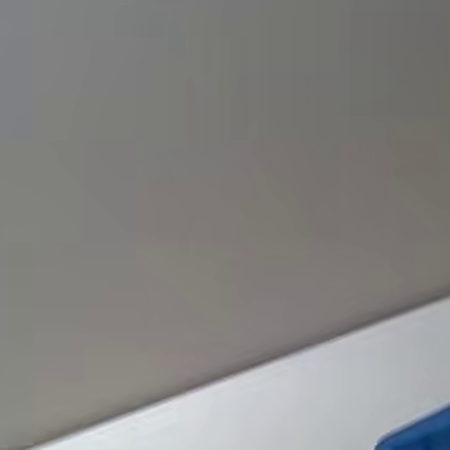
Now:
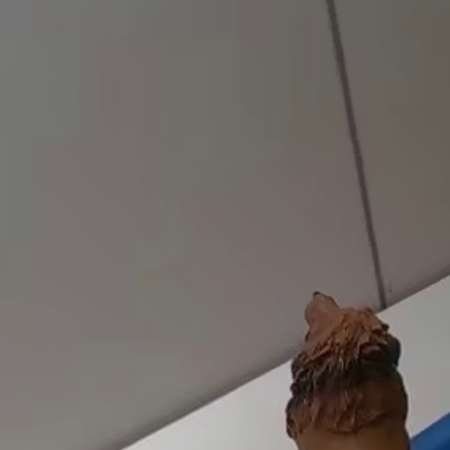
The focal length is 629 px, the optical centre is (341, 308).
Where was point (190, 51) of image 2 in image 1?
[368, 13]
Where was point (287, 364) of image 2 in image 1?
[420, 308]
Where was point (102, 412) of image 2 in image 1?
[257, 326]
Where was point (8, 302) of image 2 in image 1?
[196, 221]
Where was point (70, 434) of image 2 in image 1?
[230, 340]
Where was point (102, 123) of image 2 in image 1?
[287, 73]
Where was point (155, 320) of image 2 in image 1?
[310, 252]
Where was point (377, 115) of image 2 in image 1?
out of view
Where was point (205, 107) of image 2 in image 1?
[376, 64]
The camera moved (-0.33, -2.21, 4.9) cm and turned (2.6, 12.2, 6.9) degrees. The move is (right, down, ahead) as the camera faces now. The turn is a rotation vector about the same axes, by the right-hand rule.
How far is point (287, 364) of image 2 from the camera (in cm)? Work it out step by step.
Match in image 1: (420, 308)
Lens distortion: small
Without the rotation = (420, 308) rotated by (-2.6, -12.2, -6.9) degrees = (287, 335)
Shift in y = 335 - 364 = -29 px
Pixels from centre = 335 - 308 = 27 px
Depth = (focal length · move down - pixels from centre · move ahead) / shift = (629 · (-2.21) - 27 · 4.9) / (-29) = (-1390.09 - 132.3) / (-29) = -1522.39 / (-29) = 52.5 cm
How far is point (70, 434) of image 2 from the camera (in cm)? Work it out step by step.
Match in image 1: (230, 340)
Lens distortion: small
Without the rotation = (230, 340) rotated by (-2.6, -12.2, -6.9) degrees = (91, 394)
Shift in y = 394 - 434 = -40 px
Pixels from centre = 394 - 308 = 86 px
Depth = (focal length · move down - pixels from centre · move ahead) / shift = (629 · (-2.21) - 86 · 4.9) / (-40) = (-1390.09 - 421.4) / (-40) = -1811.49 / (-40) = 45.3 cm
